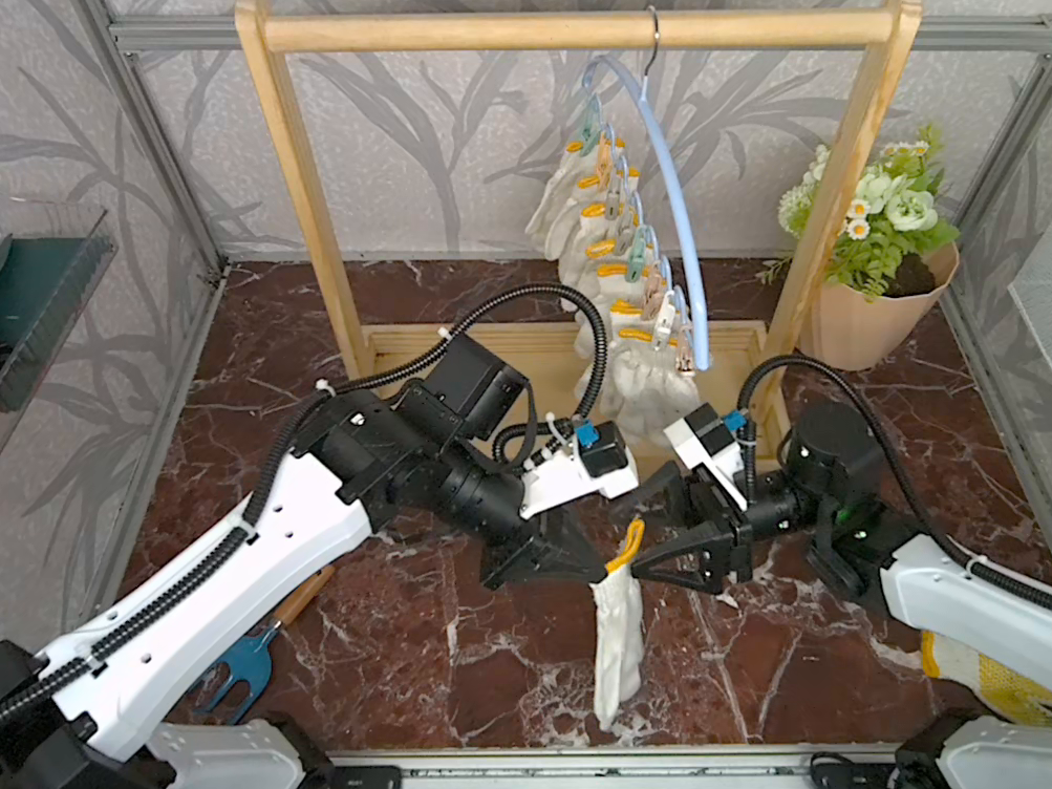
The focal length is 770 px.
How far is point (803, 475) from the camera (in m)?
0.645
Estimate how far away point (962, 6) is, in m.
0.961
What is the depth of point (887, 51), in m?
0.623
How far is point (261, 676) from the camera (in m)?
0.826
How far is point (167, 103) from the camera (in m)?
1.047
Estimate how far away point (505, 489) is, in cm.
59.1
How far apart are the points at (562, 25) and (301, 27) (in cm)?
20.7
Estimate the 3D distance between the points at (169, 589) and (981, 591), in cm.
52.6
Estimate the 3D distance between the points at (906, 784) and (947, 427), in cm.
50.8
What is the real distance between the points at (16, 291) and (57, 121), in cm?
24.3
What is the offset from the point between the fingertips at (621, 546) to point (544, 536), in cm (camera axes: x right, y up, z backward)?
-6.6, 3.6, 10.1
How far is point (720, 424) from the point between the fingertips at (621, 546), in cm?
14.2
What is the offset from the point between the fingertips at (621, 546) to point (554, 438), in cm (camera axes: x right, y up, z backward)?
-5.9, 10.7, 9.2
